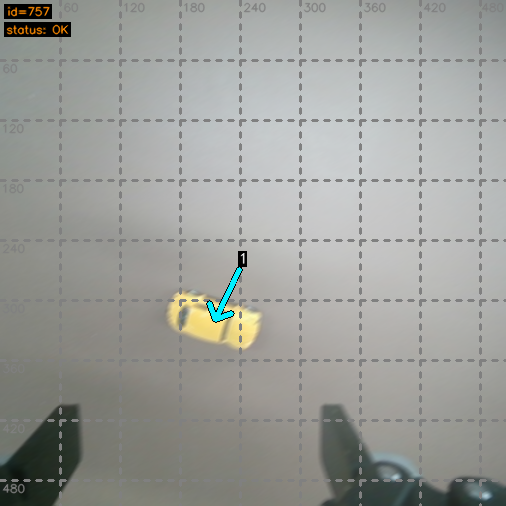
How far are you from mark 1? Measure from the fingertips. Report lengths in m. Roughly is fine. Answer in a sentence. I estimate 0.29m.
